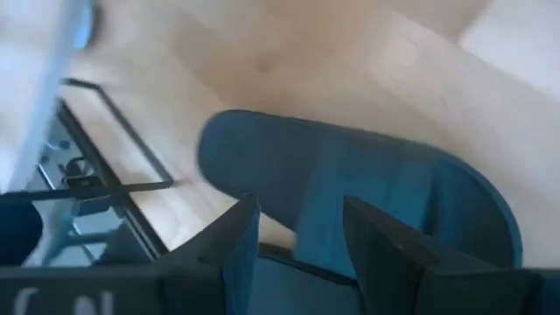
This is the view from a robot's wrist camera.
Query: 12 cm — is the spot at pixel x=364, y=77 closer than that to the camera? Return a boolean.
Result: False
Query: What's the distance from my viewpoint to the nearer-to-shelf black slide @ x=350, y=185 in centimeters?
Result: About 19 cm
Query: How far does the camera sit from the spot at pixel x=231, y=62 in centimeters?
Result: About 28 cm
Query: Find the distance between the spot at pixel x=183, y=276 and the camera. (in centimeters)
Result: About 4 cm
